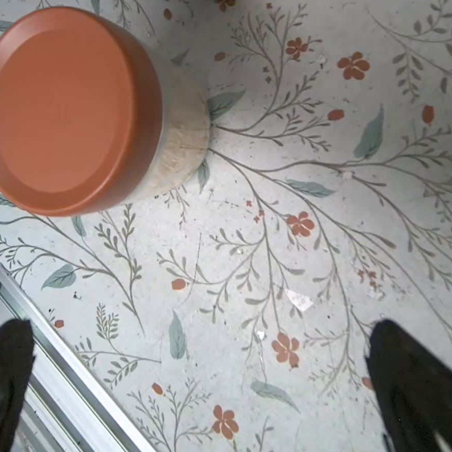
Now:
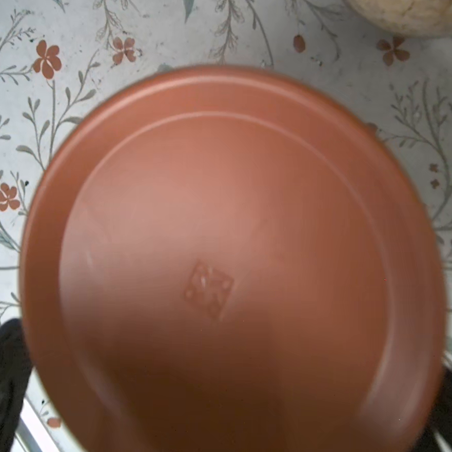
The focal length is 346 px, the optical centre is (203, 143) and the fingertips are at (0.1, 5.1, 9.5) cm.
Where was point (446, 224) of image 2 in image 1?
[281, 104]
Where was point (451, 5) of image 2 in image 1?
out of view
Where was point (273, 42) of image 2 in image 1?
[151, 18]
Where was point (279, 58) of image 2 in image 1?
[157, 27]
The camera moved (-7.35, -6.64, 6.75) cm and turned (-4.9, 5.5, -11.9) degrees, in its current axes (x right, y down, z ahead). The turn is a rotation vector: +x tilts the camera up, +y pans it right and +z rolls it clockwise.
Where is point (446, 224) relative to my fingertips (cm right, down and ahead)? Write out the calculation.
Same point in image 1: (281, 104)
Lens distortion: small
With the camera's turn undone = (281, 104) rotated by (4.9, -5.5, 11.9) degrees = (257, 88)
Disparity in x = 257 − 446 = -189 px
Pixels from centre = 257 − 203 = 54 px
Depth = (focal length × move right − pixels from centre × move ahead) ÷ disparity = (346 × (-7.35) − 54 × 6.75) ÷ (-189) = (-2543.1 − 364.5) ÷ (-189) = -2907.6 ÷ (-189) = 15.4 cm
Right of the camera ≈ 10.9 cm
Down from the camera ≈ 3.3 cm
Offset = (right, down, depth) − fingertips = (10.9, 3.3, 15.4) − (0.1, 5.1, 9.5) = (10.8, -1.8, 5.9) cm
Between the fingers? no
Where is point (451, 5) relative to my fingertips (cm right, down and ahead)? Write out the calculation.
Same point in image 1: out of view, so can't triangulate
Depth ≈ 12.3 cm
Right of the camera ≈ 8.9 cm
Down from the camera ≈ -4.6 cm
Offset = (right, down, depth) − fingertips = (8.9, -4.6, 12.3) − (0.1, 5.1, 9.5) = (8.8, -9.7, 2.8) cm
Between the fingers? no
